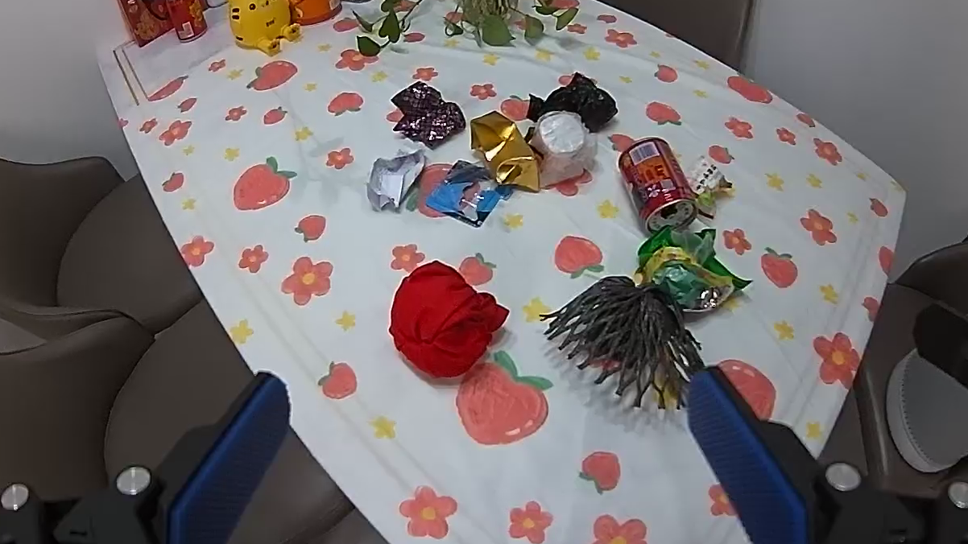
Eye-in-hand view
how wide would u say the red crumpled ball is -> About 8.8 cm
In terms of depth, which comes first from the camera: the yellow toy or the white lidded cup? -> The white lidded cup
The tipped red can or the red crumpled ball, which one's closer? -> The red crumpled ball
nearer the camera? the gold wrapper at column 503, row 146 or the floral-cloth table -> The floral-cloth table
i need the depth for the green wrapper at column 692, row 270 -> About 41.8 cm
